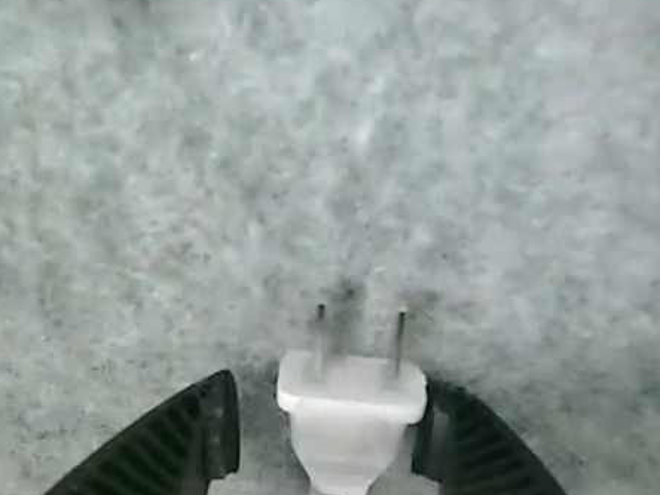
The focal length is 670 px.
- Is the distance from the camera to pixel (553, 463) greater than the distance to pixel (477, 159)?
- Yes
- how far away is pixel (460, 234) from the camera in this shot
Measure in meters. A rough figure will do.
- 0.11 metres
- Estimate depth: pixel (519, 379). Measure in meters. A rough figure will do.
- 0.12 metres
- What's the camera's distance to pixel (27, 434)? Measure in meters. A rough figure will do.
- 0.14 metres
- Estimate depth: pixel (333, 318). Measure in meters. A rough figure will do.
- 0.12 metres
